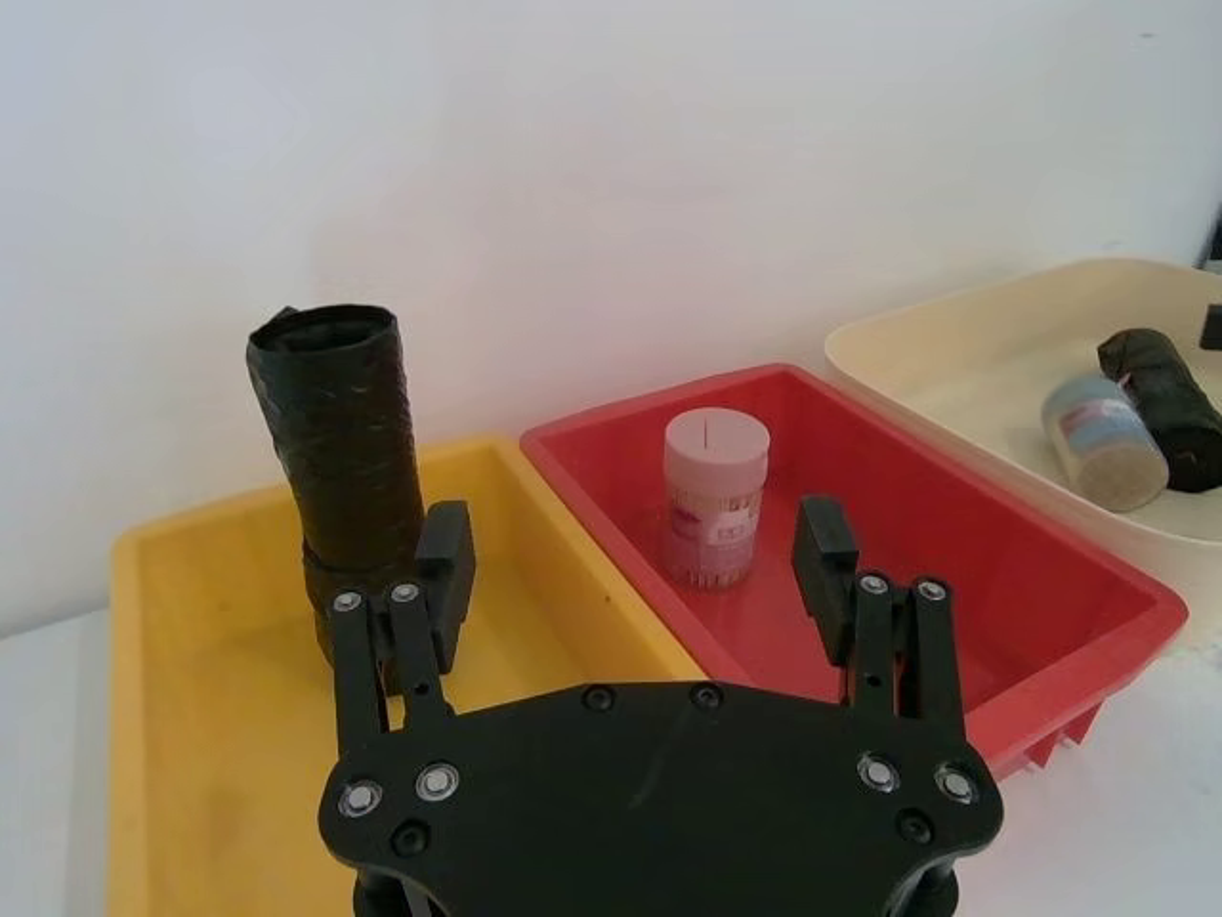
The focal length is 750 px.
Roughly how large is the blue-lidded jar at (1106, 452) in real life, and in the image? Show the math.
Physical span ≈ 10.2 cm
Edges: (1070, 379), (1135, 509)
Span in the image = sqrt((1135 - 1070)^2 + (509 - 379)^2) = 145 px
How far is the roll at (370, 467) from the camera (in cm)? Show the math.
Physical span ≈ 4.4 cm
Edges: (292, 488), (414, 456)
Span in the image = sqrt((414 - 292)^2 + (488 - 456)^2) = 126 px
Distance = focal length * physical span / span in the image = 750 * 4.4 / 126 = 26.2 cm
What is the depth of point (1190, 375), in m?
0.56
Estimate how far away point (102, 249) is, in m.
0.31
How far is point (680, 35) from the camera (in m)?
0.38
